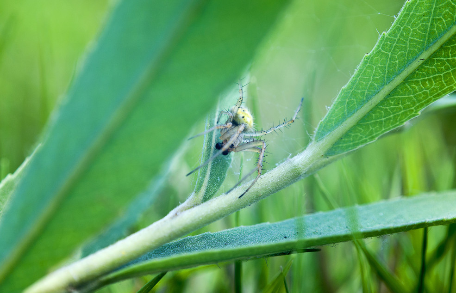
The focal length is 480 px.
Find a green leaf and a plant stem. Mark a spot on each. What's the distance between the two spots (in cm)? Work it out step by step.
Green leaf: at (216, 164), depth ≈ 4.9 cm
Plant stem: at (183, 222), depth ≈ 4.4 cm
Offset in the image plane ≈ 0.6 cm
Depth offset = 4.9 - 4.4 = 0.5 cm
Total distance = √(offset in the image plane² + depth offset²) = √(0.6² + 0.5²) = 0.8 cm
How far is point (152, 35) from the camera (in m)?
0.034
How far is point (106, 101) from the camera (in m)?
0.034
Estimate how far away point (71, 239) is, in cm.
3.7
